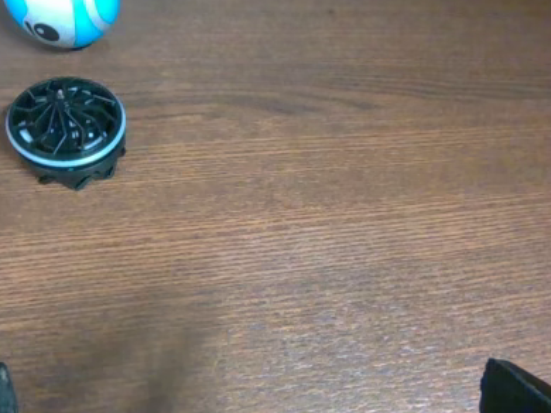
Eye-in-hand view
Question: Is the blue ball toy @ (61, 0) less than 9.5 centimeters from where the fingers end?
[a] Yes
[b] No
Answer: [b]

